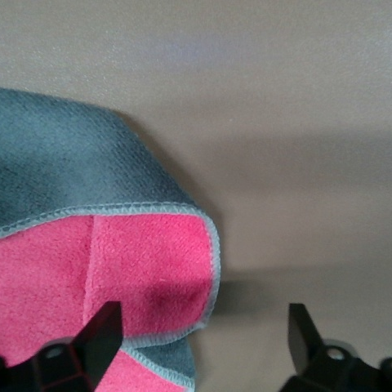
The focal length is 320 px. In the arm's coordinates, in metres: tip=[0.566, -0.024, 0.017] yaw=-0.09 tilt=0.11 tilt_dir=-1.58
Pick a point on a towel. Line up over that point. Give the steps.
Towel: pixel (64, 252)
Going straight down, the gripper lands at: (208, 302)
Offset right in the picture: about -0.081 m
Offset up in the picture: about 0.026 m
Picture right, in the arm's axes = (cos(yaw), sin(yaw)) = (cos(-0.09), sin(-0.09)) = (0.996, -0.090)
Picture up, in the arm's axes = (-sin(yaw), cos(yaw)) = (0.090, 0.996)
Move = offset right * picture right + offset up * picture up = -0.081 * (0.996, -0.090) + 0.026 * (0.090, 0.996) = (-0.078, 0.033) m
Target = tip + move = (0.566, -0.024) + (-0.078, 0.033) = (0.488, 0.009) m
Distance to move = sqrt((-0.078)^2 + 0.033^2) = 0.085 m
Lined up already (within 0.02 m)? 0.085 >= 0.02, so no
